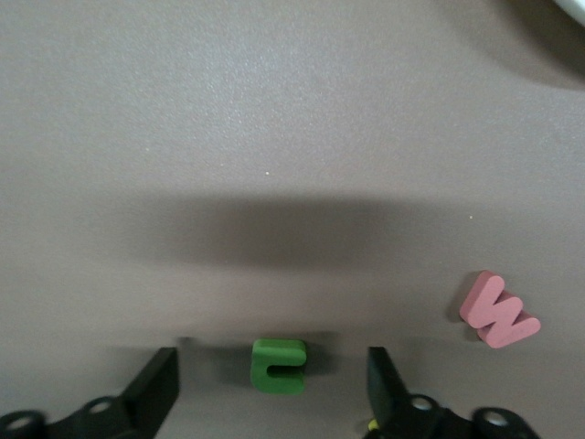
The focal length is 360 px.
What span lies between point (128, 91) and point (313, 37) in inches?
2.98

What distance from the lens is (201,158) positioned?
5.69 inches

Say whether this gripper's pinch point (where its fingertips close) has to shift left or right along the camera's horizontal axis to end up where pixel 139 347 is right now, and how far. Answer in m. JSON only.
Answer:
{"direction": "left", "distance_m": 0.060}

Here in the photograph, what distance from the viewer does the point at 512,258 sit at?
6.28 inches

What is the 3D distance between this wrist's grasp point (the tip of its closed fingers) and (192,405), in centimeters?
4.5

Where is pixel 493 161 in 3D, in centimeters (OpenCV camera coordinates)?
(8.5, -2.7, 15.1)

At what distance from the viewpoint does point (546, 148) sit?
0.15 metres

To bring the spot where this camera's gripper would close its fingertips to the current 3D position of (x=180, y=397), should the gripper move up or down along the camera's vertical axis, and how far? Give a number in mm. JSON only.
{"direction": "down", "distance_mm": 19}

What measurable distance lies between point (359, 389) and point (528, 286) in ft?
0.30

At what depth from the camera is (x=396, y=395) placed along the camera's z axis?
11.5 cm

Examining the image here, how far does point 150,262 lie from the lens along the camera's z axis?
0.15 metres

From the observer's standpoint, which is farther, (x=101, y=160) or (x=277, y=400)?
(x=277, y=400)

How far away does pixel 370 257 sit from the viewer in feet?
0.51

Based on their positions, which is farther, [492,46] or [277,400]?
[277,400]

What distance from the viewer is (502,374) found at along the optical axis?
0.561ft

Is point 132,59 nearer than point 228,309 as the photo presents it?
Yes

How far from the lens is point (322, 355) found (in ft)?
0.54

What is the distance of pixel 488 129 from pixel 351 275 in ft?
0.28

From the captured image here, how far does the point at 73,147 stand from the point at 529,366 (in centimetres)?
22.8

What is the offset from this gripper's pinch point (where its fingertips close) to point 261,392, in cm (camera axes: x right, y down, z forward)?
(-0.5, 1.7, 0.1)

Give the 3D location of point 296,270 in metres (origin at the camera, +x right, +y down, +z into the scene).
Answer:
(0.001, 0.020, 0.156)

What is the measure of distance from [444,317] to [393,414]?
0.07 metres

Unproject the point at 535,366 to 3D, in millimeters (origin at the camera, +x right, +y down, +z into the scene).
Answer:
(117, 70, 171)

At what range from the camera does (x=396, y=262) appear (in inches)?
6.19

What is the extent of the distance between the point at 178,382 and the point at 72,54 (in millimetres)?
140
